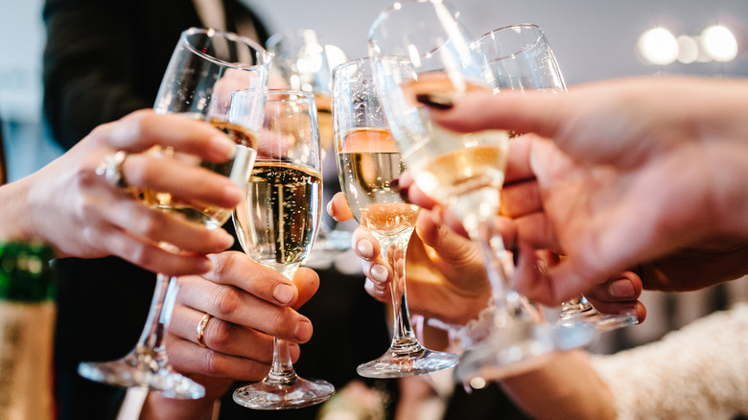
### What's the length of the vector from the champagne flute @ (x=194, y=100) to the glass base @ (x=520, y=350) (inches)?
That's roughly 8.0 in.

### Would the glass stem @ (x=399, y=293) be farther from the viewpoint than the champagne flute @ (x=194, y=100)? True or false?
true

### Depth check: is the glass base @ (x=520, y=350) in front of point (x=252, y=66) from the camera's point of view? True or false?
true

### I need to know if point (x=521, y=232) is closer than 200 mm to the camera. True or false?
false

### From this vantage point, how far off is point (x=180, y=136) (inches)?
It's about 10.9 in away.

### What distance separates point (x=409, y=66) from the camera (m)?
Point (x=409, y=66) sits about 0.308 m away.

